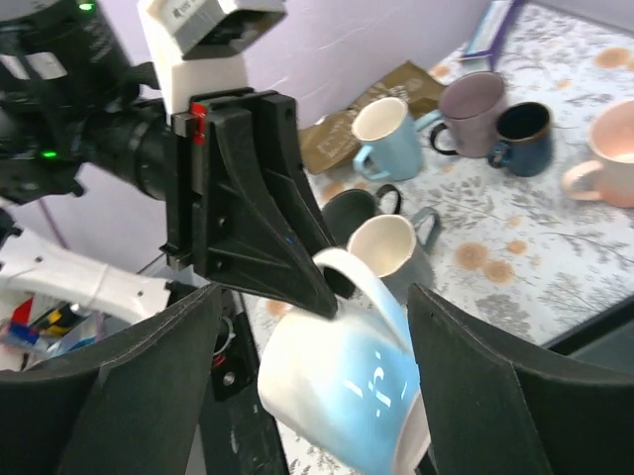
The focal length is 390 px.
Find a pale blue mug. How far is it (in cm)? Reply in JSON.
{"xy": [386, 129], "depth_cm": 57.5}
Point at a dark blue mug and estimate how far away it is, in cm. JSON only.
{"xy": [522, 150], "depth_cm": 47.5}
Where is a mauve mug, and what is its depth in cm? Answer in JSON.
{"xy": [472, 104], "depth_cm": 55.4}
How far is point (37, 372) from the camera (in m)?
0.065
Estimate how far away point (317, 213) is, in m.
0.229
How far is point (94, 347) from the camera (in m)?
0.086
